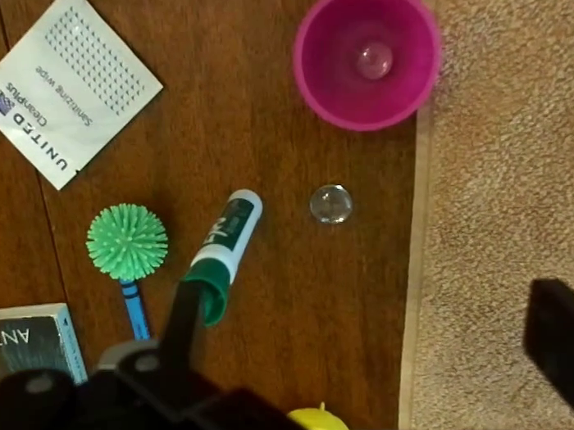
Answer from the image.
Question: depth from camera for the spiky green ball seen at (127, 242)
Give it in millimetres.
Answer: 285 millimetres

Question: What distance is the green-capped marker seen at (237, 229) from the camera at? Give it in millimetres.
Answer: 250 millimetres

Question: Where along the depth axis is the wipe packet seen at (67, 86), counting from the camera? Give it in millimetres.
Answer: 290 millimetres

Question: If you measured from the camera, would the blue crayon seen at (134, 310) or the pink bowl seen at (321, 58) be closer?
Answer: the pink bowl

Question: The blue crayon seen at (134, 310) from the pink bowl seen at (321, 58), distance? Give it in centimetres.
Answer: 16.6 centimetres

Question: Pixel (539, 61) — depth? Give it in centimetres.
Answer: 27.1 centimetres

